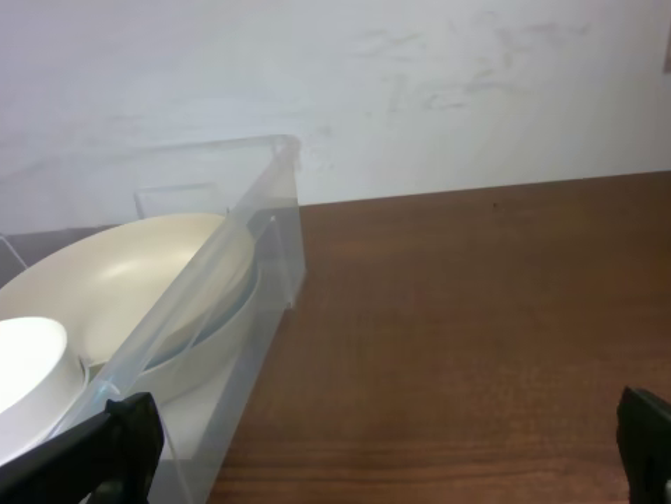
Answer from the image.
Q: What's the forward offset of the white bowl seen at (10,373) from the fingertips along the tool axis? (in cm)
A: 8 cm.
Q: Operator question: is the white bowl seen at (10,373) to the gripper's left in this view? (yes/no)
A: Yes.
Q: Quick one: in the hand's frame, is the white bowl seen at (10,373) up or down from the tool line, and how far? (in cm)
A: Down: 6 cm.
